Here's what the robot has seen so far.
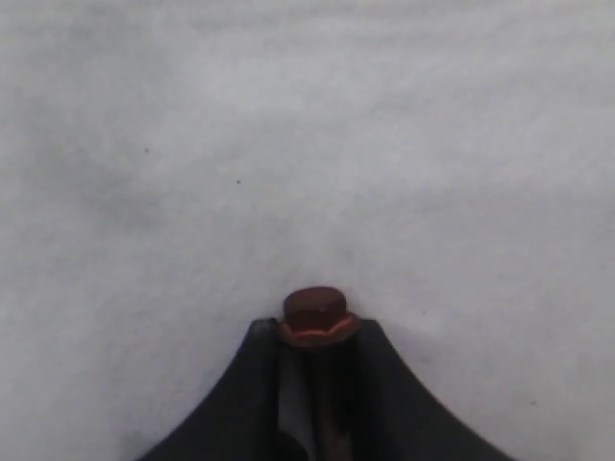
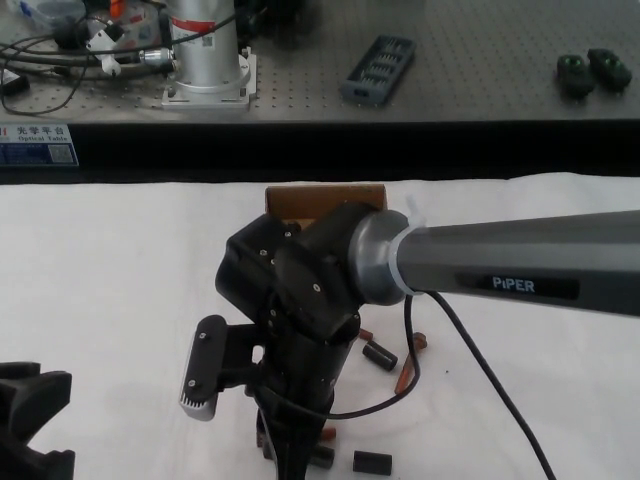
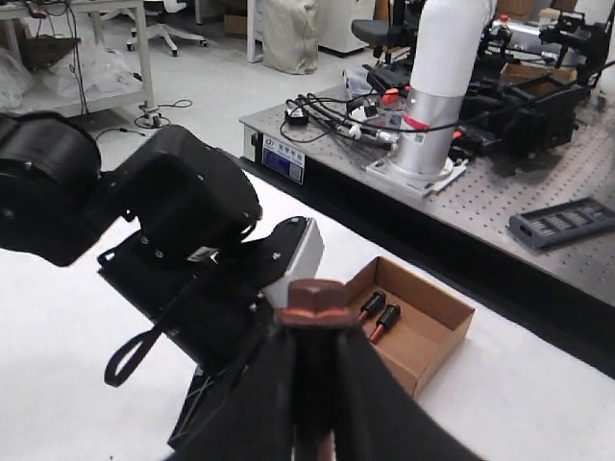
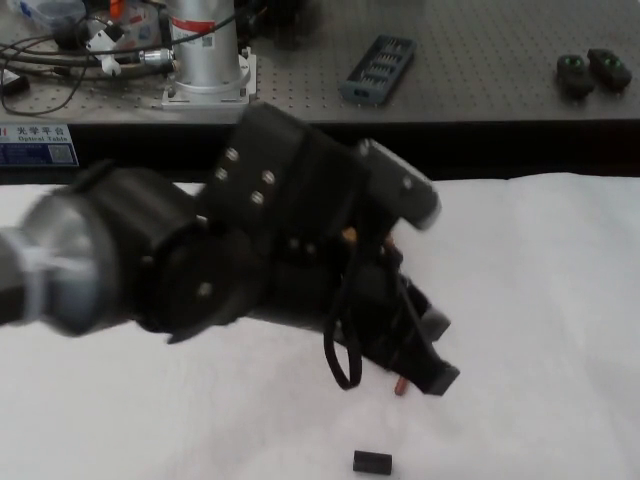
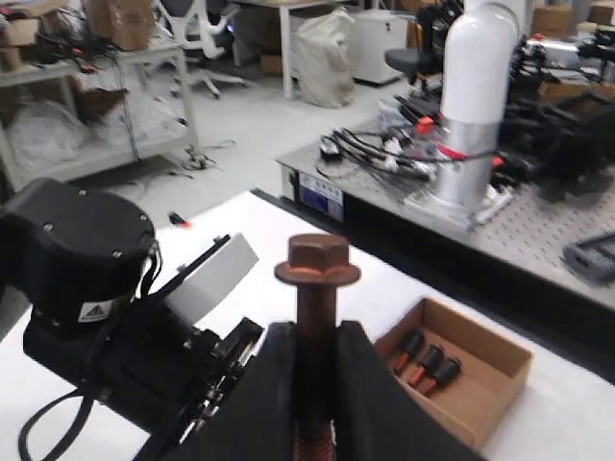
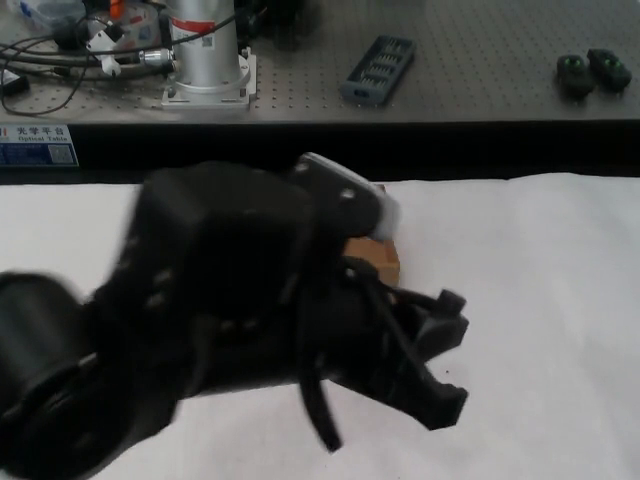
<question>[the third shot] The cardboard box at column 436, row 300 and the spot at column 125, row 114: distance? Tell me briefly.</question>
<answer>The distance is about 260.2 centimetres.</answer>
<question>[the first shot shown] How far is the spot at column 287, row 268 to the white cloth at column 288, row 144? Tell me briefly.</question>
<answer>It comes to 3.0 centimetres.</answer>
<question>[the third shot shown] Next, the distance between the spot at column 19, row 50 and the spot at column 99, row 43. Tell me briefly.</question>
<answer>That's roughly 47.4 centimetres.</answer>
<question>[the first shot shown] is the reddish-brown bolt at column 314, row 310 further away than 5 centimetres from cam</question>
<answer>Yes.</answer>
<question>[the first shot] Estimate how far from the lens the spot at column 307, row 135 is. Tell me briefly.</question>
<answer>10.8 centimetres, roughly.</answer>
